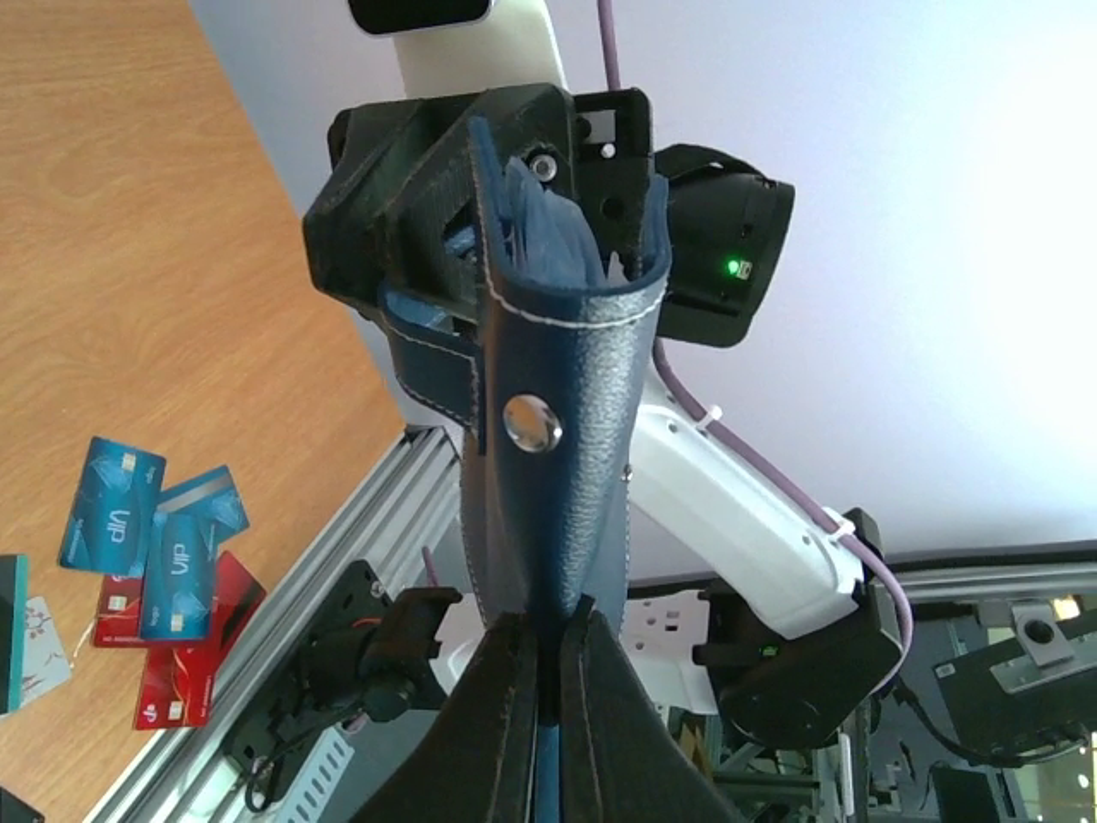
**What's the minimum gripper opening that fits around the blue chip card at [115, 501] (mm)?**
Approx. 49 millimetres

